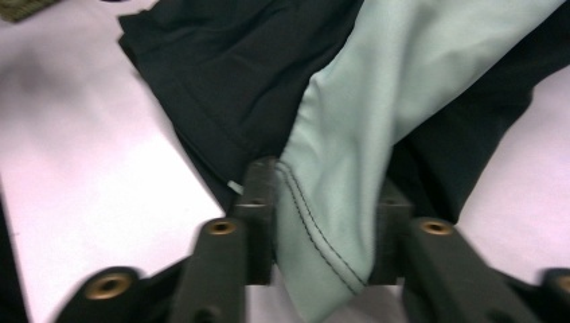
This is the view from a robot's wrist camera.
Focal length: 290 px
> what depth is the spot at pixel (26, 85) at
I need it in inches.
about 7.6 inches
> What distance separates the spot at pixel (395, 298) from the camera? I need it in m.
about 0.079 metres
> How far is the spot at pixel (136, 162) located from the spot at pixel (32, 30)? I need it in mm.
about 186 millimetres
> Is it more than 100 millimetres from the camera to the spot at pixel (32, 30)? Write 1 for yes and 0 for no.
1
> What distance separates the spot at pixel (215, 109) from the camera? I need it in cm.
about 12.6 centimetres
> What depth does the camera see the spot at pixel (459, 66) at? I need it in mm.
about 83 millimetres
